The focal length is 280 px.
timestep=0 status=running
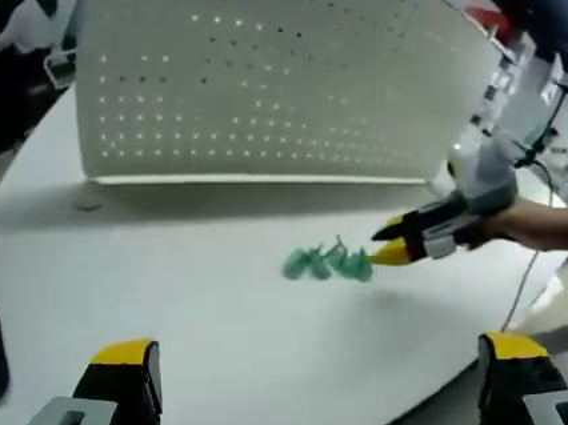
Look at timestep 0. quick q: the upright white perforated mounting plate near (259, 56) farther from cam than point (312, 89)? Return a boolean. false
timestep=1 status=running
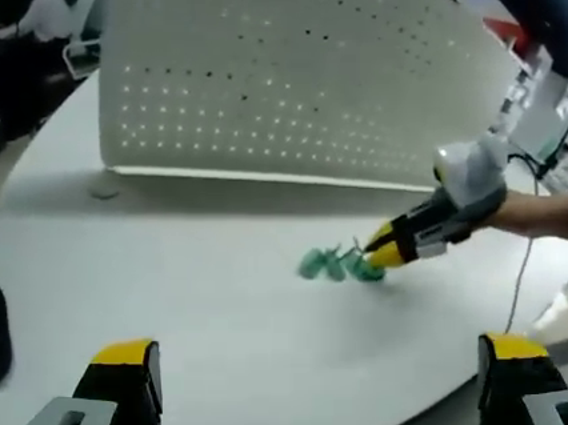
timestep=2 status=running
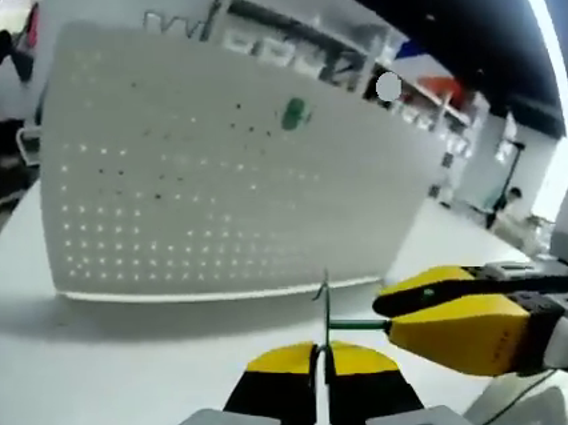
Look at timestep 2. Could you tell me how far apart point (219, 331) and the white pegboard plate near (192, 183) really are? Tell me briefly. Around 221 mm, point to point.
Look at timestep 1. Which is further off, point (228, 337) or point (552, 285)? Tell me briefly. Probably point (552, 285).
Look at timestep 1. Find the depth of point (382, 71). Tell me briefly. Approximately 355 mm.
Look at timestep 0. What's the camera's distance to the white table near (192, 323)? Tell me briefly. About 253 mm from the camera.
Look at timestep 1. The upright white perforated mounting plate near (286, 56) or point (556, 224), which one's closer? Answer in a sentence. Point (556, 224) sits closer.
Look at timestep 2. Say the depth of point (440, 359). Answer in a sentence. Its depth is about 74 mm.
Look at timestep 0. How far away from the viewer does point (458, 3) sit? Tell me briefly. Approximately 2492 mm.
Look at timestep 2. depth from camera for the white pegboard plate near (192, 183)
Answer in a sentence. It's 351 mm away.
